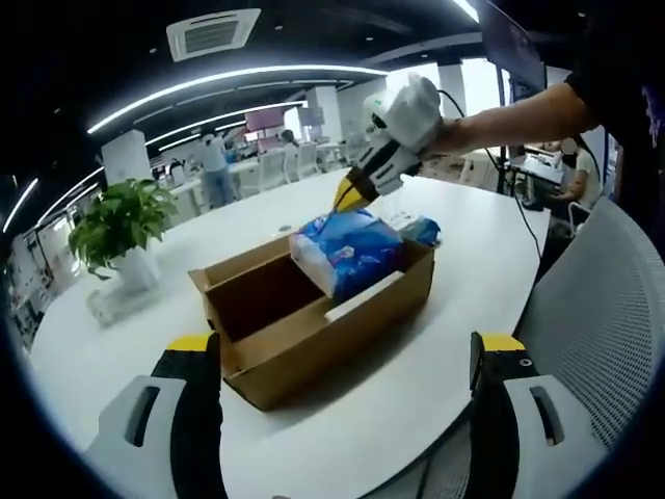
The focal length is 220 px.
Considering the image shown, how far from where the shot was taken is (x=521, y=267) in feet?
1.076

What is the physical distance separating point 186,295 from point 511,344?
54.0 cm

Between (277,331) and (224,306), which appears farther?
(277,331)

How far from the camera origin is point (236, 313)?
0.286 meters

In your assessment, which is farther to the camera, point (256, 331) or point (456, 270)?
point (456, 270)

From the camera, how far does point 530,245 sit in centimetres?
37.9

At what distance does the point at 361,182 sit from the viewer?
0.913 feet

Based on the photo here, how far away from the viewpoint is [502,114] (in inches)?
7.43

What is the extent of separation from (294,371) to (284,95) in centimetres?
749.6

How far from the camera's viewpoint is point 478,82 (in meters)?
3.211

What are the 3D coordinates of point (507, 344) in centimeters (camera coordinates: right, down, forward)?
(8.1, 5.1, 7.6)

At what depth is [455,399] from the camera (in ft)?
0.560

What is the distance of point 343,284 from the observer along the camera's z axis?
25.1 cm

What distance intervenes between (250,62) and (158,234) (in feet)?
15.250

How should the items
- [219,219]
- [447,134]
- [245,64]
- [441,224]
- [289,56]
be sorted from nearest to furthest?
[447,134], [441,224], [219,219], [245,64], [289,56]

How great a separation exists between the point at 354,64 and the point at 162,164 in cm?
574.2

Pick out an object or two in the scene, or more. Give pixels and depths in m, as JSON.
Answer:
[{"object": "open shoe box", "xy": [312, 317], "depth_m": 0.318}, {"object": "blue tissue pack", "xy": [346, 253], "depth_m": 0.266}]

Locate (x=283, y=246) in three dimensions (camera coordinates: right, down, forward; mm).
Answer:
(-129, 11, 471)
